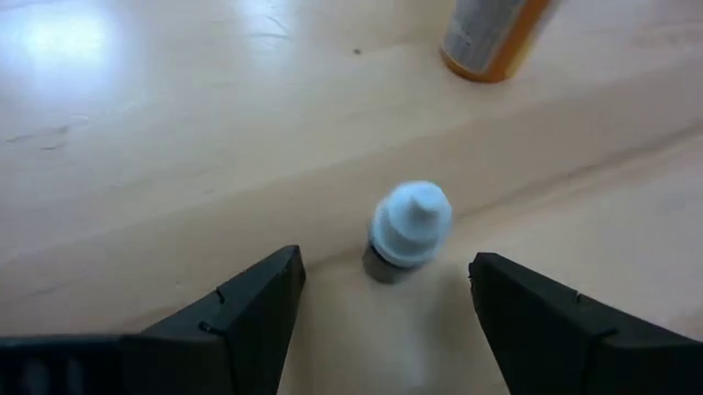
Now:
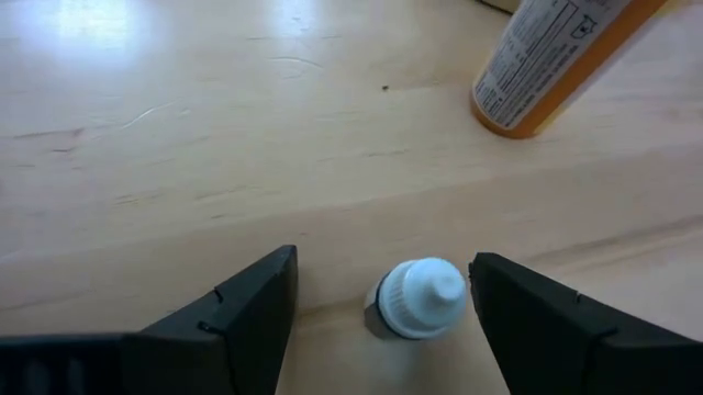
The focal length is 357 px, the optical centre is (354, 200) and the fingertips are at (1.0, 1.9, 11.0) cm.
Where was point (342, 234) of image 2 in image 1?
[333, 192]
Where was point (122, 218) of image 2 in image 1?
[117, 203]
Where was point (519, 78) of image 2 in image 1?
[481, 17]
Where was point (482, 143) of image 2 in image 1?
[457, 90]
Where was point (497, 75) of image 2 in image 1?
[460, 19]
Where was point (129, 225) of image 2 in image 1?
[124, 208]
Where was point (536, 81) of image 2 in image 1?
[498, 19]
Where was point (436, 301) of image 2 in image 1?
[421, 213]
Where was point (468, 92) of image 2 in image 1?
[438, 44]
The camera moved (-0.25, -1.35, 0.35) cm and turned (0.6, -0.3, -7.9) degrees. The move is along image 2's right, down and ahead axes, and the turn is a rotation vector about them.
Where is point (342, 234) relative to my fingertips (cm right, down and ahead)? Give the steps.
Same point in image 1: (333, 192)
Lens distortion: small
With the camera's turn undone = (333, 192) rotated by (-0.6, 0.3, 7.9) degrees = (336, 193)
Parallax in y = 193 − 234 = -41 px
Pixels from centre = 193 − 200 = -7 px
Depth = (focal length × move down − pixels from centre × move ahead) / parallax = (357 × (-1.35) − (-7) × 0.35) / (-41) = (-481.95 − (-2.45)) / (-41) = -479.5 / (-41) = 11.7 cm
Right of the camera = (x − centre x) × depth / focal length = (342 − 354) × 11.7 / 357 = -0.4 cm
Down from the camera = (y − centre y) × depth / focal length = (234 − 200) × 11.7 / 357 = 1.1 cm
From the fingertips = (right, down, depth) − fingertips = (-0.4, 1.1, 11.7) − (1.0, 1.9, 11.0) = (-1.4, -0.8, 0.7) cm
Between the fingers? maybe
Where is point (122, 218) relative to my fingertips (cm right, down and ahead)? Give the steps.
Same point in image 1: (117, 203)
Lens distortion: small
With the camera's turn undone = (117, 203) rotated by (-0.6, 0.3, 7.9) degrees = (121, 174)
Parallax in y = 174 − 218 = -44 px
Pixels from centre = 174 − 200 = -26 px
Depth = (focal length × move down − pixels from centre × move ahead) / parallax = (357 × (-1.35) − (-26) × 0.35) / (-44) = (-481.95 − (-9.1)) / (-44) = -472.85 / (-44) = 10.7 cm
Right of the camera = (x − centre x) × depth / focal length = (122 − 354) × 10.7 / 357 = -7.0 cm
Down from the camera = (y − centre y) × depth / focal length = (218 − 200) × 10.7 / 357 = 0.5 cm
From the fingertips = (right, down, depth) − fingertips = (-7.0, 0.5, 10.7) − (1.0, 1.9, 11.0) = (-8.0, -1.4, -0.3) cm
Between the fingers? no
